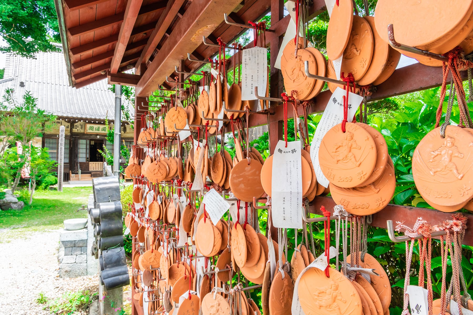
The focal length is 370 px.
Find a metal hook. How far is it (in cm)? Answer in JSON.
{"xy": [412, 48], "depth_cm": 43.8}
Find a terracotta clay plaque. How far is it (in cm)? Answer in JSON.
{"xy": [358, 49], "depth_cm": 56.5}
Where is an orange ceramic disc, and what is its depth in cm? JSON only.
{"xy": [376, 56], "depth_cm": 54.1}
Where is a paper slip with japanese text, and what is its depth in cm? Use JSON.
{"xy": [330, 122], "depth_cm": 62.7}
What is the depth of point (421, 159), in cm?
46.0
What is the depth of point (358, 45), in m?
0.56
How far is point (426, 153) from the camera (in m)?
0.45
